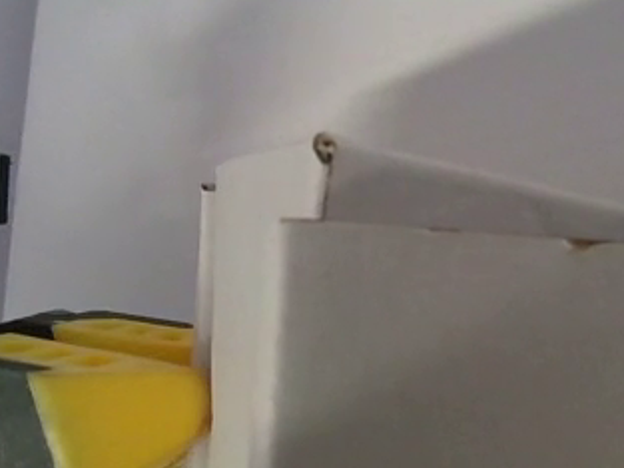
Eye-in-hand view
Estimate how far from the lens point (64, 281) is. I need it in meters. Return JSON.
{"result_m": 0.533}

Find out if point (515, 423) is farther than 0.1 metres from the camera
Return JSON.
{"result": false}

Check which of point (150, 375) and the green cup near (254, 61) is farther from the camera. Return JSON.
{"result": null}

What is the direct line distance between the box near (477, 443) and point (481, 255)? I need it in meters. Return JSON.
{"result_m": 0.016}

